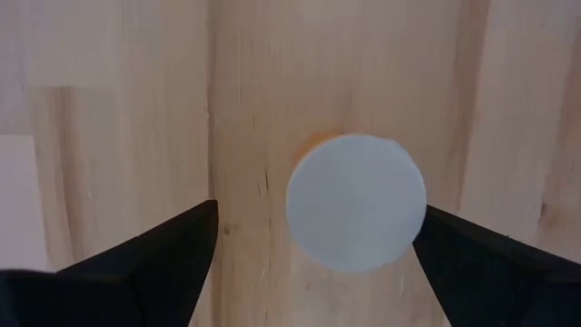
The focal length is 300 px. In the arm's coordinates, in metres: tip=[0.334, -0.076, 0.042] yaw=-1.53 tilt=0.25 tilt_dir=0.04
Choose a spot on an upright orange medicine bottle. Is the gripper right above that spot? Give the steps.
Upright orange medicine bottle: at (357, 202)
Where the gripper would land: (319, 217)
Offset right in the image ≈ 0.010 m
Offset up in the image ≈ 0.009 m
Image right, in the arm's axes = (cos(yaw), sin(yaw)) = (cos(-1.53), sin(-1.53)) = (0.041, -0.999)
Image up, in the arm's axes = (-sin(yaw), cos(yaw)) = (0.999, 0.041)
Move = offset right × image right + offset up × image up = 0.010 × (0.041, -0.999) + 0.009 × (0.999, 0.041) = (0.009, -0.010) m
New position = tip + move = (0.334, -0.076) + (0.009, -0.010) = (0.343, -0.086) m
Length of the move = √(0.009² + (-0.010)²) = 0.013 m
Lined up (within 0.02 m)? 0.013 < 0.02, so yes
